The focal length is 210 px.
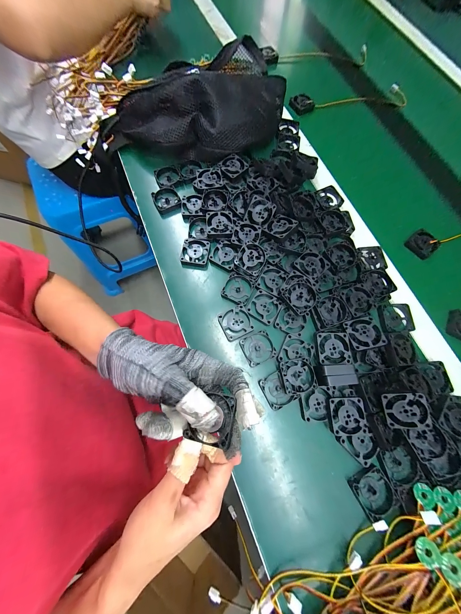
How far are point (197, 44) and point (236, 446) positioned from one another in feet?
2.69

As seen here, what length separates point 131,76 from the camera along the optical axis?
0.36 metres

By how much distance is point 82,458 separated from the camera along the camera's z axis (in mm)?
201

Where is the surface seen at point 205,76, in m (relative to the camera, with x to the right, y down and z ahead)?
(-0.038, -0.353, 0.323)

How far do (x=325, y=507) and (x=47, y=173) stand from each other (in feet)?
3.52

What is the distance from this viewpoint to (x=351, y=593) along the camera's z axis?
0.685 ft

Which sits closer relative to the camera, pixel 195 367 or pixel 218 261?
pixel 195 367

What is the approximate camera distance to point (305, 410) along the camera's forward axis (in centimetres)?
26.0

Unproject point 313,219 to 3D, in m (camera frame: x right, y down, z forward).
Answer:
(0.131, -0.139, 0.334)

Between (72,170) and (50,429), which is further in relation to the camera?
(72,170)

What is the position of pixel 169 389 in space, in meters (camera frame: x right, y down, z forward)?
(-0.049, 0.066, 0.171)

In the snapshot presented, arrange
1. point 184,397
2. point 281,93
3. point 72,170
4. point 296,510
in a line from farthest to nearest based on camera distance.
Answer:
point 72,170
point 281,93
point 296,510
point 184,397

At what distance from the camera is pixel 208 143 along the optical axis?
0.36 m

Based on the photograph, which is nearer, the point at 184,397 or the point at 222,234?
the point at 184,397

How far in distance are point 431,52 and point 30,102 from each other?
0.95 meters

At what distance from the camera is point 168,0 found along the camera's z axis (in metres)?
0.41

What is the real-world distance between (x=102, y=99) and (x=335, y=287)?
524 mm

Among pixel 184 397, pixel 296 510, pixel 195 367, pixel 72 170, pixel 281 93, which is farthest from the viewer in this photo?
pixel 72 170

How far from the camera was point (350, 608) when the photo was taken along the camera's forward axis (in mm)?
206

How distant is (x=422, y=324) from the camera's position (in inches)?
11.83

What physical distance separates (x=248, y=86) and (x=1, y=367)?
48.1cm

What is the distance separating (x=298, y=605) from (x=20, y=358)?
35.3cm

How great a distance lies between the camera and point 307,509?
24.3cm
